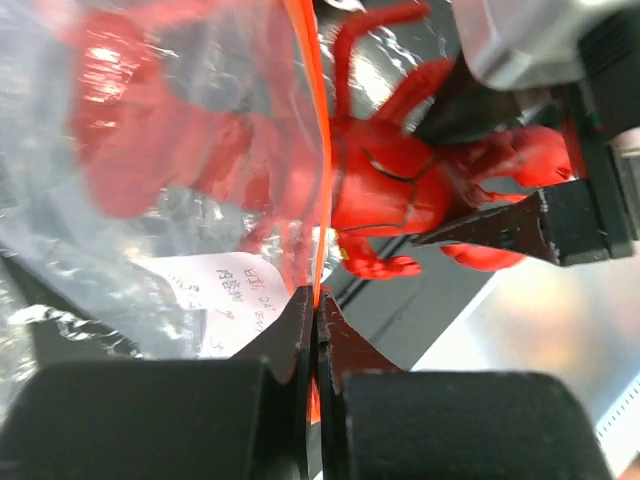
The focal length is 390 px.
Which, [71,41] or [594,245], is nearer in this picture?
[594,245]

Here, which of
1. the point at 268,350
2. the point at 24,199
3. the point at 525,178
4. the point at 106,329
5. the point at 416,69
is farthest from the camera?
the point at 106,329

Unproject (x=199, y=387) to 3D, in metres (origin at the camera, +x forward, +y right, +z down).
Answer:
(0.033, -0.010, 0.012)

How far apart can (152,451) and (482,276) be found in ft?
1.577

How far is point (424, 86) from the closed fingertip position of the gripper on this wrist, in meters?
0.101

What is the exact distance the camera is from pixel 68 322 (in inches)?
13.20

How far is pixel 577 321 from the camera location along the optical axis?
0.535 meters

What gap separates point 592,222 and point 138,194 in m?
0.305

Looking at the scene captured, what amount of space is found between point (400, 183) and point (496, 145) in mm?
65

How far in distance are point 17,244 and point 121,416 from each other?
364 mm

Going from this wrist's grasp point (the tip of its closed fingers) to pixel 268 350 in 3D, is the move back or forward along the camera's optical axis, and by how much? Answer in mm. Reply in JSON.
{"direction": "back", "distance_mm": 64}

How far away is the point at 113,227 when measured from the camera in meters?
0.320

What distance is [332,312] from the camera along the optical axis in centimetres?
11.4

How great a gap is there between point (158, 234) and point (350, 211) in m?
0.214

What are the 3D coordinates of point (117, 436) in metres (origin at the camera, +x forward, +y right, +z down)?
(0.030, -0.016, 0.015)

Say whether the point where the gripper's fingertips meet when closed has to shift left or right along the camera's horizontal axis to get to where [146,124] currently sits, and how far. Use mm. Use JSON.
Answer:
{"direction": "left", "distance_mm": 136}

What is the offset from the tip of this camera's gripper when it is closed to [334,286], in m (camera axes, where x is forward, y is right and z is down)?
(0.263, 0.016, 0.026)

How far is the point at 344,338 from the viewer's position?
3.73 inches

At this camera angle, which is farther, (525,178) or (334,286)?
(334,286)

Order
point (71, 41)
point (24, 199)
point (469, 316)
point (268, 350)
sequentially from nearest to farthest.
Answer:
point (268, 350) → point (71, 41) → point (24, 199) → point (469, 316)

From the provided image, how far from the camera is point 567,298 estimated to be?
0.519 meters

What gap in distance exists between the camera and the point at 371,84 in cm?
37.9

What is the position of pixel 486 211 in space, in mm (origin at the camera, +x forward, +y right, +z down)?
(155, 66, -13)

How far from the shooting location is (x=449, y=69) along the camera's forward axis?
158mm

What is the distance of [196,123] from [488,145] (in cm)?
21.8

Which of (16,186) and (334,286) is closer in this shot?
(16,186)

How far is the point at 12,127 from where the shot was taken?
29.5cm
